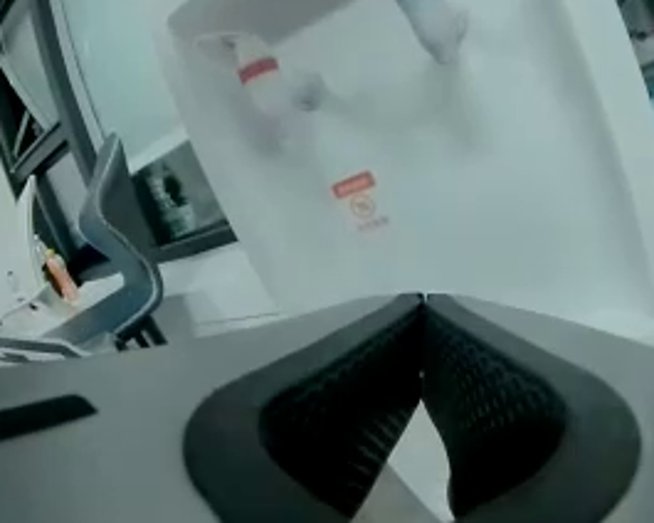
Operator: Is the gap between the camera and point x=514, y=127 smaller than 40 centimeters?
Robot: Yep.
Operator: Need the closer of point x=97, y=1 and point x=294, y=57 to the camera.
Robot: Point x=294, y=57.
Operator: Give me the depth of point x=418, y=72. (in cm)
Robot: About 20.8 centimeters.
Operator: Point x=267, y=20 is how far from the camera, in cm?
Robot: About 22.9 centimeters.
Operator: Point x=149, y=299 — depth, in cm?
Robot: About 90.5 centimeters.
